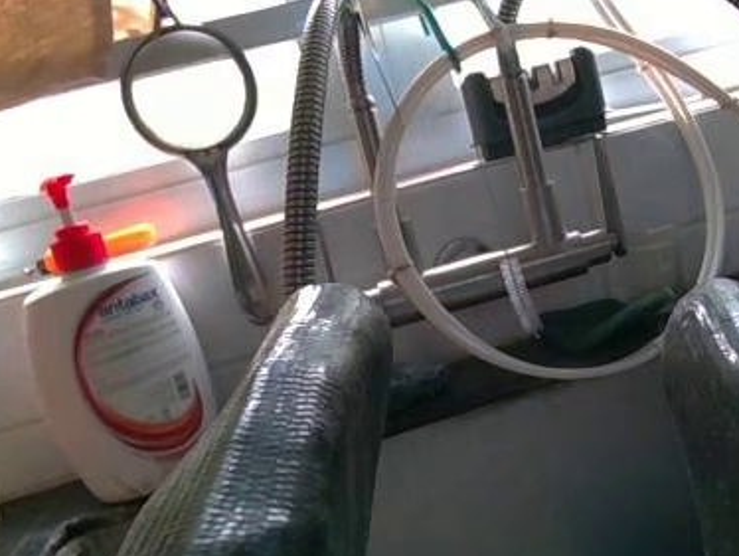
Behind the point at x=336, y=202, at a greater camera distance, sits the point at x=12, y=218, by 9.0 centimeters.
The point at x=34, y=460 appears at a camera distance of 54.1 centimeters.
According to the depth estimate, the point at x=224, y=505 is 6.2 centimeters from the camera.
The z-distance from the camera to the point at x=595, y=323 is 50.7 centimeters.
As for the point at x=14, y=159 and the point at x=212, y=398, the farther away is the point at x=14, y=159.
